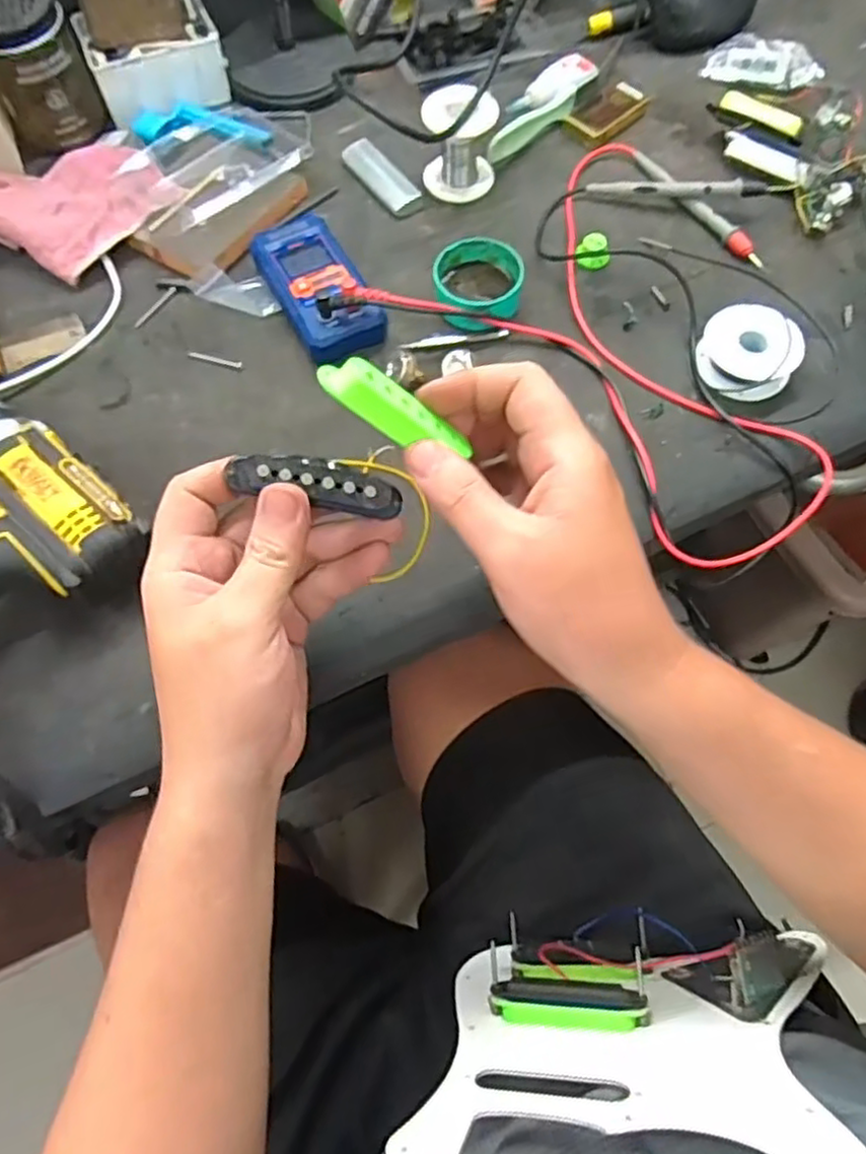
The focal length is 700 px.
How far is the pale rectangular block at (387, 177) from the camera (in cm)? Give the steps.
Edge pixels: (349, 144), (413, 211)
Physical span ≈ 7.2 cm
Span in the image = √((413 - 349)² + (211 - 144)²) = 93 px
Distance from the camera = focal length · physical span / span in the image = 700 · 7.2 / 93 = 54.2 cm
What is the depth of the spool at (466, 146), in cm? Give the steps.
Edge pixels: (459, 83), (459, 205)
Physical span ≈ 9.1 cm
Span in the image = 205 - 83 = 122 px
Distance from the camera = focal length · physical span / span in the image = 700 · 9.1 / 122 = 52.2 cm
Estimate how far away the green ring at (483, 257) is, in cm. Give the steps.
Edge pixels: (477, 236), (477, 332)
Physical span ≈ 6.6 cm
Span in the image = 332 - 236 = 96 px
Distance from the camera = focal length · physical span / span in the image = 700 · 6.6 / 96 = 48.1 cm
